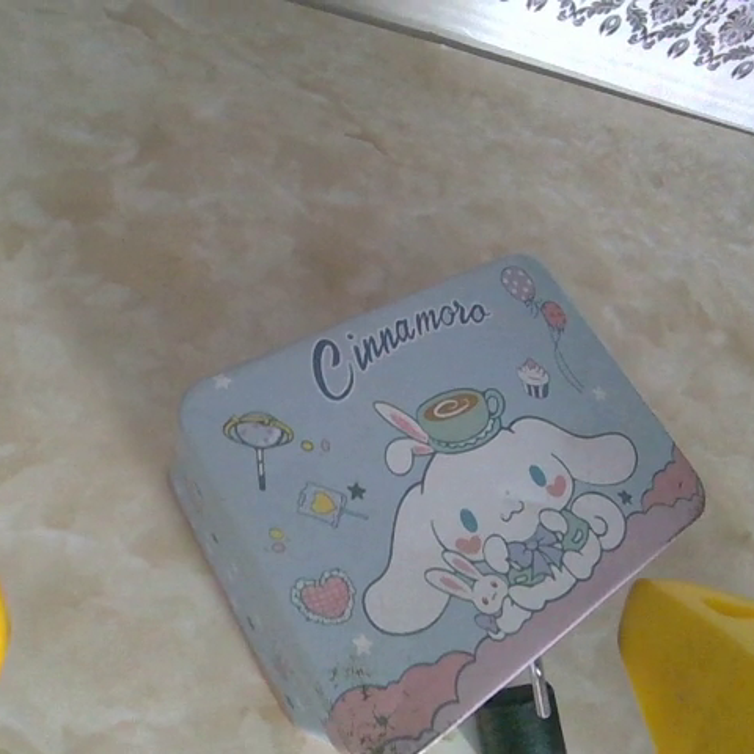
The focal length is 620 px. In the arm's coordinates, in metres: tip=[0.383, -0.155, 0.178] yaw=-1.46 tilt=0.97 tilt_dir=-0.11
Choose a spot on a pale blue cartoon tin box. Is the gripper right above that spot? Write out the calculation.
Pale blue cartoon tin box: at (415, 490)
Going straight down, the gripper lands at: (179, 663)
Gap right in the picture: about 0.064 m
Gap up in the picture: about 0.050 m
Picture right, in the arm's axes = (cos(yaw), sin(yaw)) = (cos(-1.46), sin(-1.46)) = (0.111, -0.994)
Picture up, in the arm's axes = (-sin(yaw), cos(yaw)) = (0.994, 0.111)
Move = gap right * picture right + gap up * picture up = 0.064 * (0.111, -0.994) + 0.050 * (0.994, 0.111) = (0.057, -0.058) m
Goal = tip + move = (0.383, -0.155) + (0.057, -0.058) = (0.440, -0.213) m
Length of the move = sqrt(0.057^2 + (-0.058)^2) = 0.081 m
Lined up (within 0.02 m)? 0.081 >= 0.02, so no
